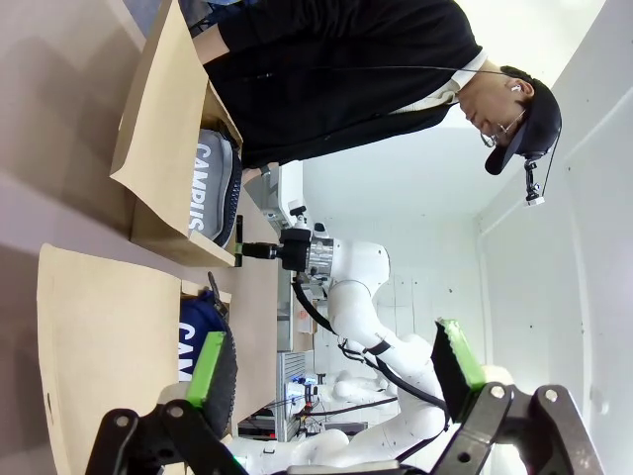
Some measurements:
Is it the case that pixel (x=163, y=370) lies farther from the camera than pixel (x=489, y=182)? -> no
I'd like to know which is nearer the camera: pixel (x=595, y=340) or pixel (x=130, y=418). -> Between pixel (x=595, y=340) and pixel (x=130, y=418), the lens is nearest to pixel (x=130, y=418).
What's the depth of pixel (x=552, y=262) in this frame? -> Pixel (x=552, y=262) appears at a camera distance of 8 ft.
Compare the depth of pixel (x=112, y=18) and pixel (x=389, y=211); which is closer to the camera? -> When pixel (x=112, y=18) and pixel (x=389, y=211) are compared by distance to the camera, the closer is pixel (x=112, y=18).
